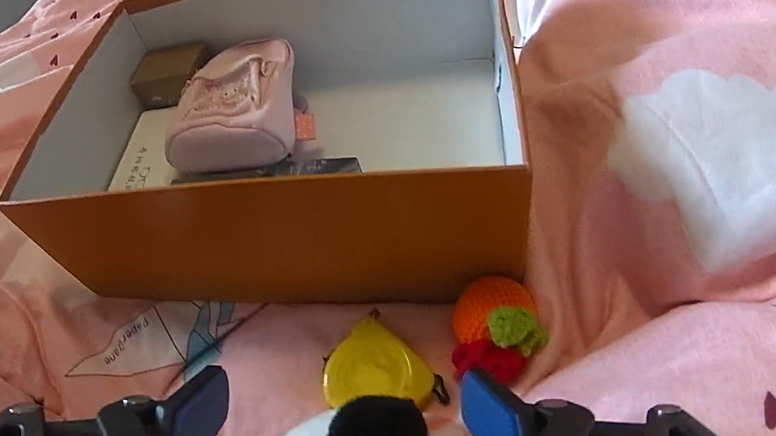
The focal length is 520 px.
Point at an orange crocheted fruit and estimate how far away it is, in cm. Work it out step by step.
Location: (493, 293)
Edges: (452, 322), (525, 289)
Size in pixels = sqrt((525 - 452)^2 + (322 - 289)^2) = 80 px
True size: about 4.1 cm
Depth = focal length * true size / size in pixels = 520 * 4.1 / 80 = 26.6 cm
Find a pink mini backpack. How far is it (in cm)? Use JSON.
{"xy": [234, 120], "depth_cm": 32.8}
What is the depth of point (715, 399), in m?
0.134
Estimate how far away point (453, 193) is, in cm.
20.9
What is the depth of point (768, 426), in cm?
11.2
